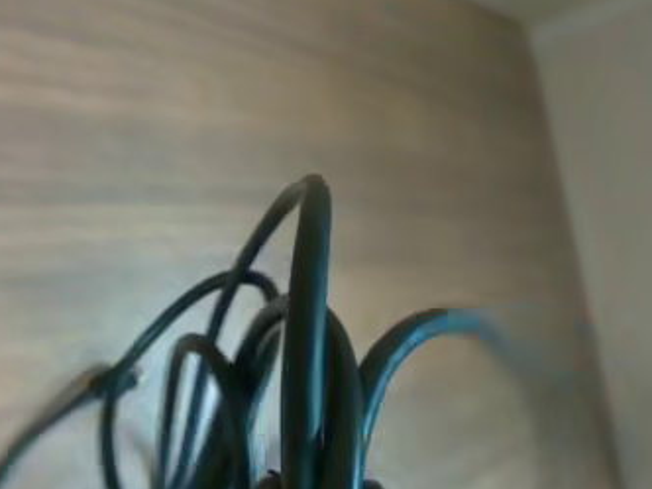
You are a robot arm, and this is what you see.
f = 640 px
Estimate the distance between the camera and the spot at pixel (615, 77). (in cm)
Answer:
81.7
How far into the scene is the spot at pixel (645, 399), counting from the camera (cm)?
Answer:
80.9
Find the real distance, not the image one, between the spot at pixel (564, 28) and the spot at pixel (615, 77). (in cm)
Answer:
9.6
